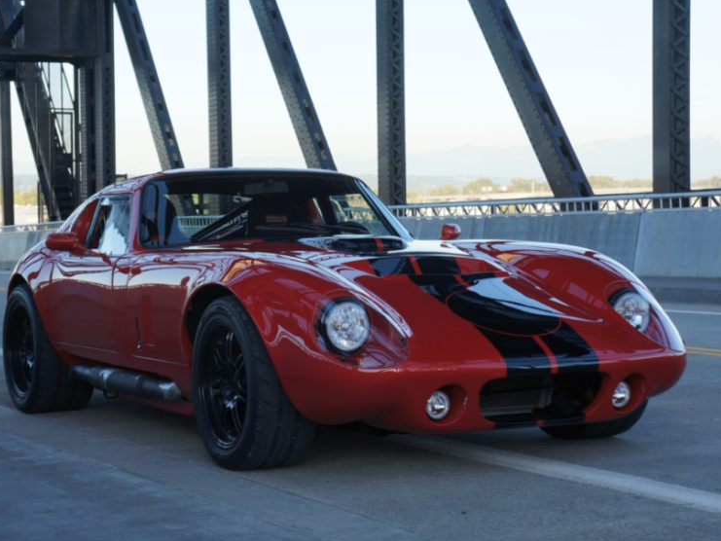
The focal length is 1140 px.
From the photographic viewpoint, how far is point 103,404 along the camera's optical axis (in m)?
6.92

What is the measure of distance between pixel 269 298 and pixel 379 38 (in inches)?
712

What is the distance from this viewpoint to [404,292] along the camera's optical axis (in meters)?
4.80

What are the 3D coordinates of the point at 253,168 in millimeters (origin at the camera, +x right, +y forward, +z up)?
(-587, 6250, 558)

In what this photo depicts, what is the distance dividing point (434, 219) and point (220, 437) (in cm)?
1537

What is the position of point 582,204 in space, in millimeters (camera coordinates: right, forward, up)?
(3377, 17415, 1000)

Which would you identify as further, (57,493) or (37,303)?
(37,303)

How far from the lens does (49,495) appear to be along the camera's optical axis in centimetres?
430

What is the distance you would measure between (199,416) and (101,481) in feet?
1.99

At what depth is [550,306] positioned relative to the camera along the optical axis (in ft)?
16.6

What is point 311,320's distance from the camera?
447 cm

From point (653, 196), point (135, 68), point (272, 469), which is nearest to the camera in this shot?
point (272, 469)

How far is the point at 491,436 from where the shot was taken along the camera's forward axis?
558 centimetres

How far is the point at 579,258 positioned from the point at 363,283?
1.35 m

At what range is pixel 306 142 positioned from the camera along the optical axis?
2349 cm

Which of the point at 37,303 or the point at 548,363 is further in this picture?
the point at 37,303

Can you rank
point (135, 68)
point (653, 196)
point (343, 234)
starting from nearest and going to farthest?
point (343, 234)
point (653, 196)
point (135, 68)

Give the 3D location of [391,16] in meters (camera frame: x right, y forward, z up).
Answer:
(0.60, 21.83, 4.87)

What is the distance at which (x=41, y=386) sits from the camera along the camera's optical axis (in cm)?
649

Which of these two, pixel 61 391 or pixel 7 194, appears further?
pixel 7 194

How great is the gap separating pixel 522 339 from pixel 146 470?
5.47 ft

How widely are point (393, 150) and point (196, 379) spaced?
17.0 meters

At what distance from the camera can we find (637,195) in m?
16.3
